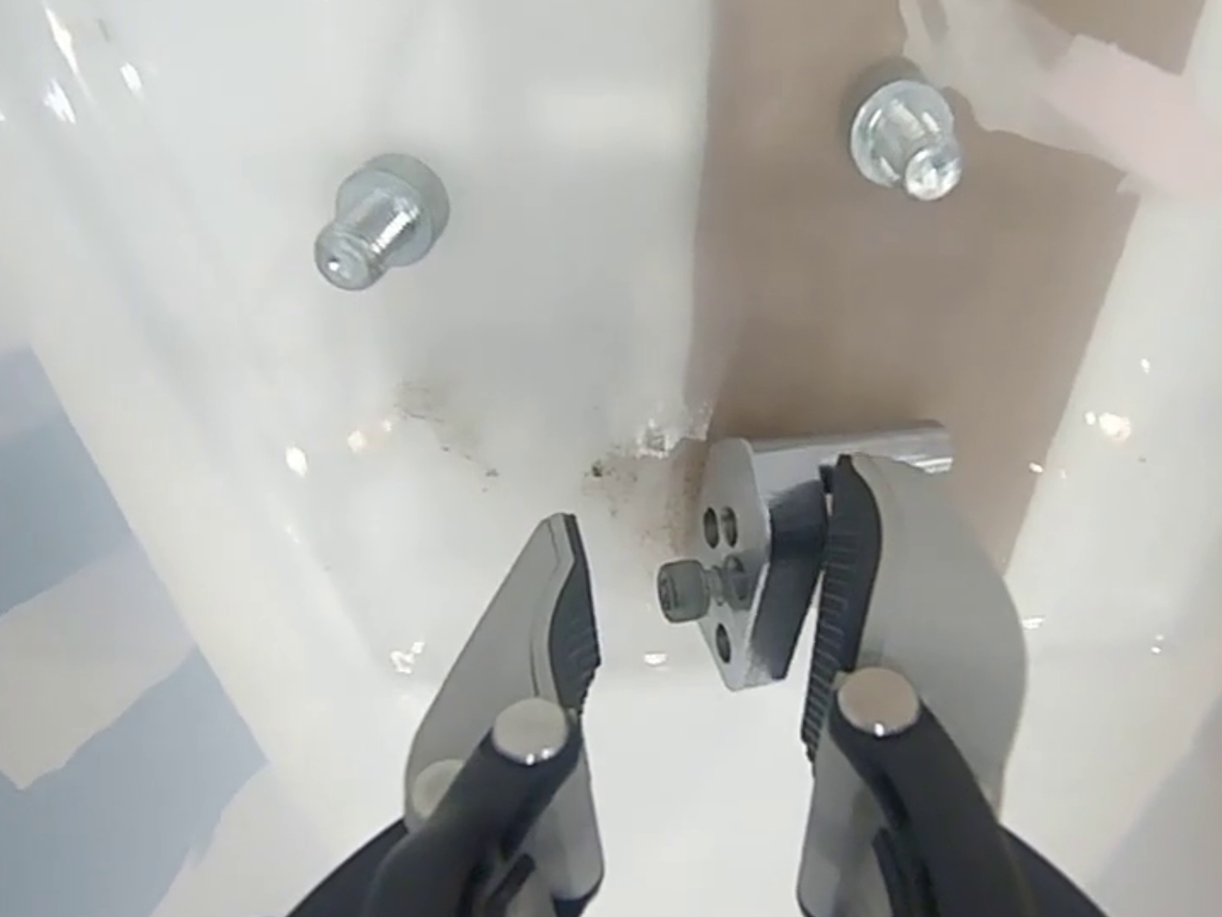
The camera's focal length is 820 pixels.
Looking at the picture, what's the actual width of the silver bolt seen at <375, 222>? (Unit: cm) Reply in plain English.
My estimate is 1.2 centimetres.

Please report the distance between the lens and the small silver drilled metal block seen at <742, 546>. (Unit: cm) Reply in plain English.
That's 12.5 centimetres.

